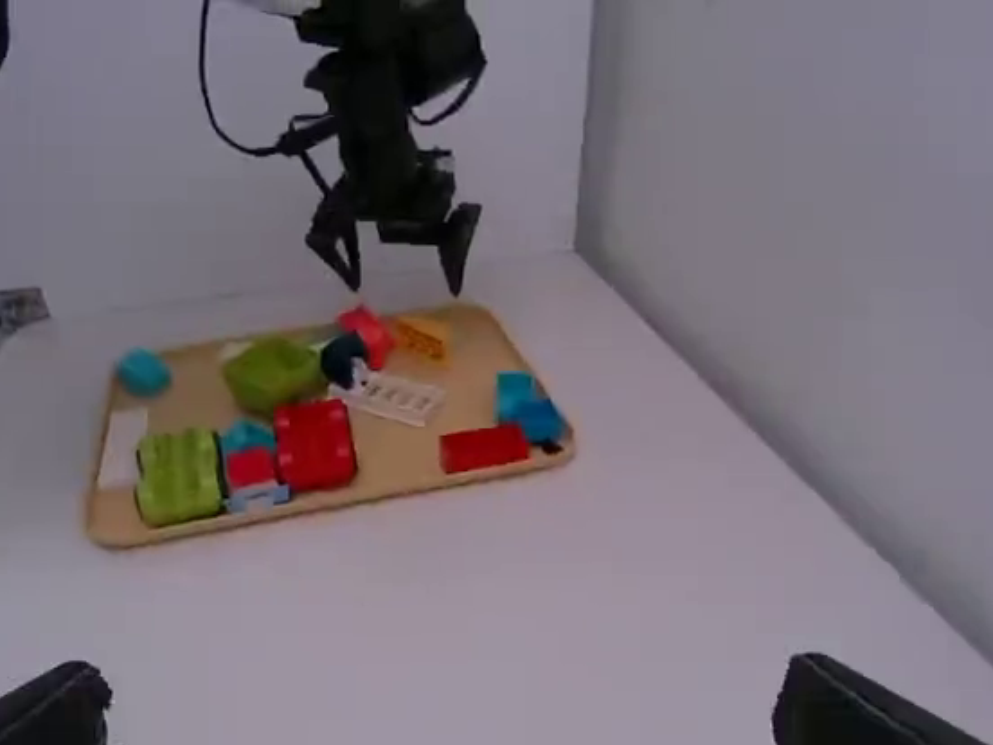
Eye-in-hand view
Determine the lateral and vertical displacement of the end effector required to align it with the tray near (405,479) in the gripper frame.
You'd move 0.030 m to the left and 0.191 m down.

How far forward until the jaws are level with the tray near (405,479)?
That'd be 0.404 m.

